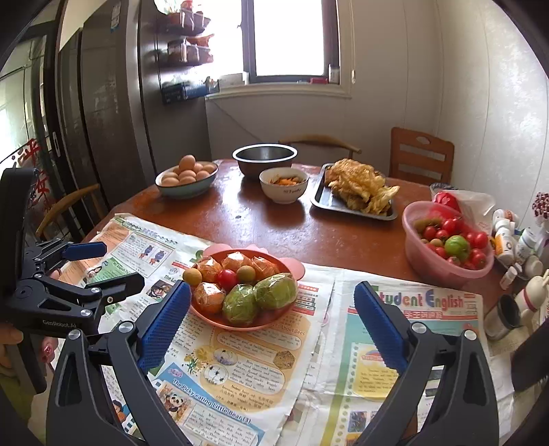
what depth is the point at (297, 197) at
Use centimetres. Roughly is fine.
47 centimetres
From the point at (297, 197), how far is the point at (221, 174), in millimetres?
307 millimetres
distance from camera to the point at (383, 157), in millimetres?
1152 millimetres
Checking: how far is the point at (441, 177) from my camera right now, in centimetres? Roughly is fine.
88 centimetres
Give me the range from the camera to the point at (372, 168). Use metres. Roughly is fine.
0.47 metres
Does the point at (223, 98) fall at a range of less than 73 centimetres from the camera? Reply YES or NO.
NO
